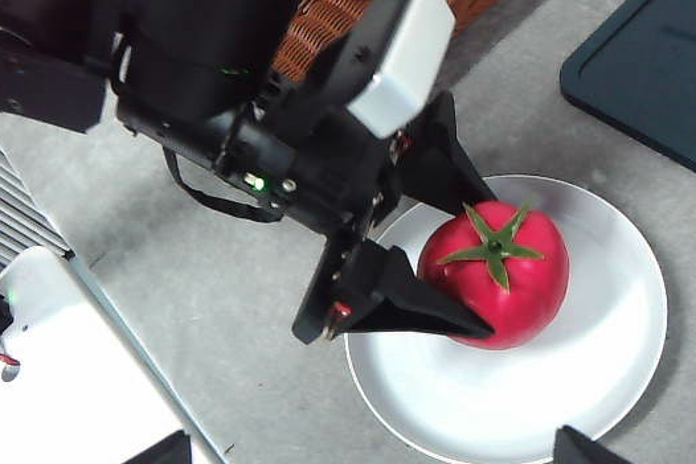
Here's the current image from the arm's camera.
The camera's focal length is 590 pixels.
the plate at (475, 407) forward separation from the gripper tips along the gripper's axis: 198 millimeters
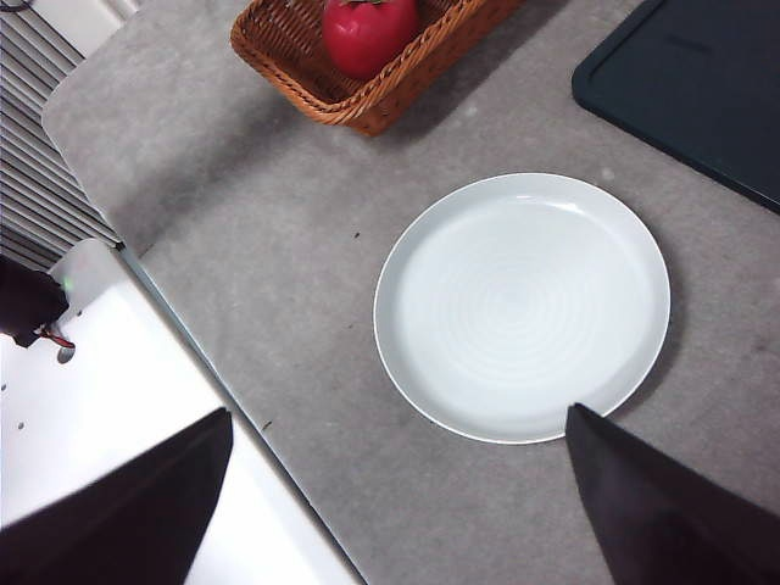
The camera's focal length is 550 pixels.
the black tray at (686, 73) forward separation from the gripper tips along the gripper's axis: 312 millimeters
